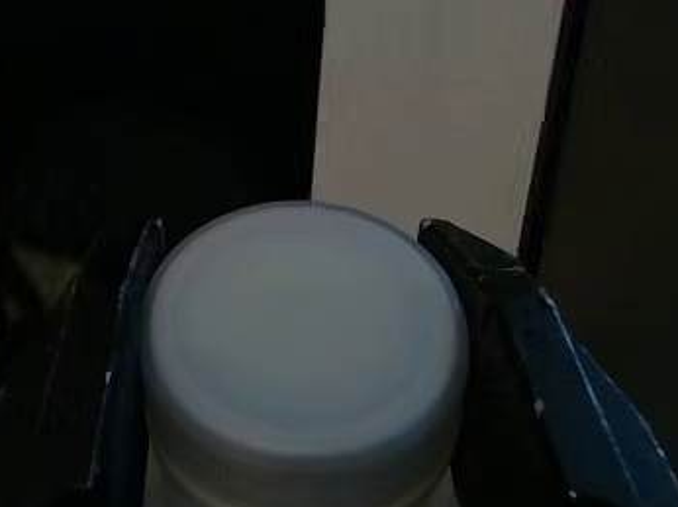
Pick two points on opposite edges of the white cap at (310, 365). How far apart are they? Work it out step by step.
Actual span ≈ 3.2 cm
Endpoints: (145, 365), (465, 365)
Apparent span = 465 - 145 = 320 px
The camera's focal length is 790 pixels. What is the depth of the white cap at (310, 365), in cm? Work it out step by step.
Distance = focal length * actual span / apparent span = 790 * 3.2 / 320 = 7.9 cm
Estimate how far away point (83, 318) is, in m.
0.079
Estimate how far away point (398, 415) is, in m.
0.075
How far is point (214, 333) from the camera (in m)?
0.082
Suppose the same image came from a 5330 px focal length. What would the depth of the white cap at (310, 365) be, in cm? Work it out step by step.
Distance = focal length * actual span / apparent span = 5330 * 3.2 / 320 = 53.3 cm
